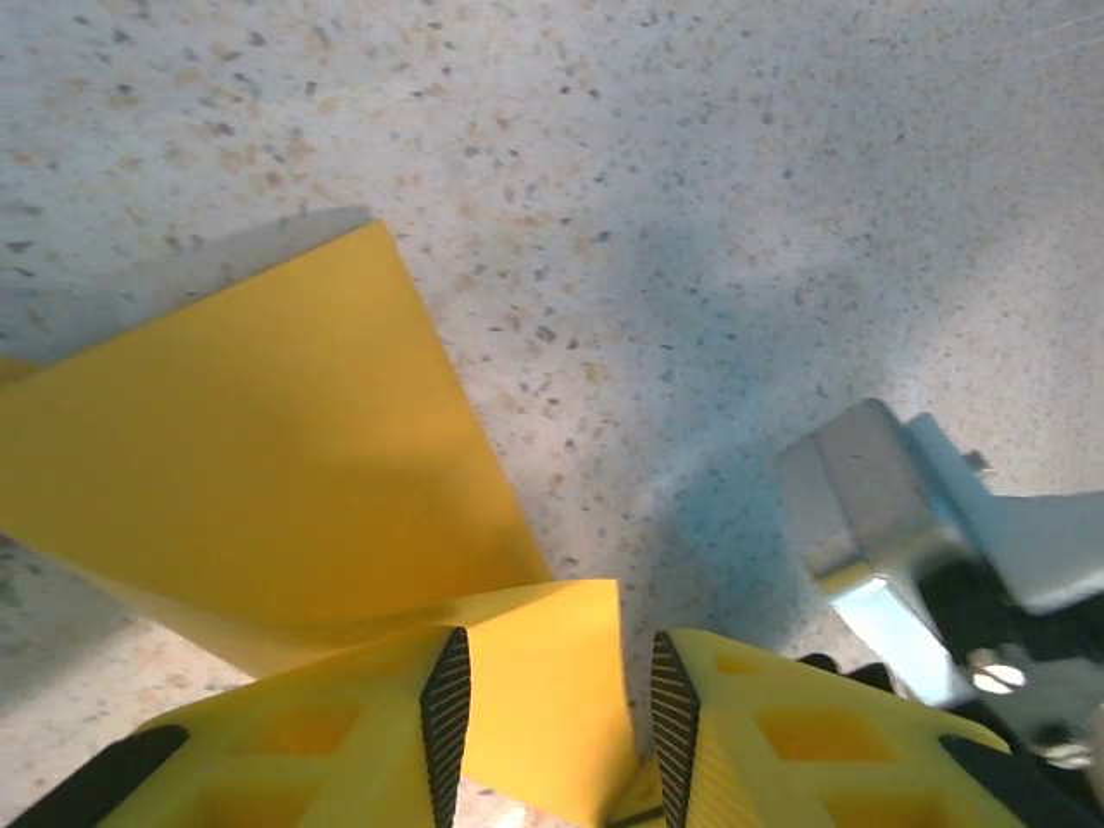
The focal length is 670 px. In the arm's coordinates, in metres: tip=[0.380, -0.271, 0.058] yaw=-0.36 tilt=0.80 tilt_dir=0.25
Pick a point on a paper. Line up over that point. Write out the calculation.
Paper: pixel (242, 466)
Going straight down, the gripper lands at: (408, 582)
Error right in the image ≈ -0.030 m
Error up in the image ≈ 0.025 m
Image right, in the arm's axes = (cos(yaw), sin(yaw)) = (cos(-0.36), sin(-0.36)) = (0.936, -0.352)
Image up, in the arm's axes = (-sin(yaw), cos(yaw)) = (0.352, 0.936)
Move = error right × image right + error up × image up = -0.030 × (0.936, -0.352) + 0.025 × (0.352, 0.936) = (-0.019, 0.034) m
Target = tip + move = (0.380, -0.271) + (-0.019, 0.034) = (0.361, -0.237) m
Length of the move = √((-0.019)² + 0.034²) = 0.039 m
Already lined up (within 0.02 m)? 0.039 ≥ 0.02, so no
